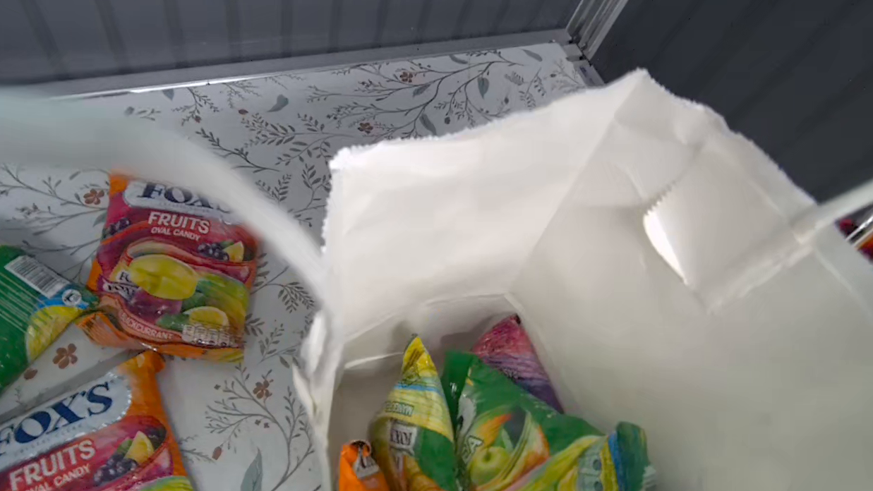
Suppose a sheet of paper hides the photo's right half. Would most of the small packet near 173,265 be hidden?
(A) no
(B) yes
A
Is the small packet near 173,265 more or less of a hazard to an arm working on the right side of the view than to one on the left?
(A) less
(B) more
A
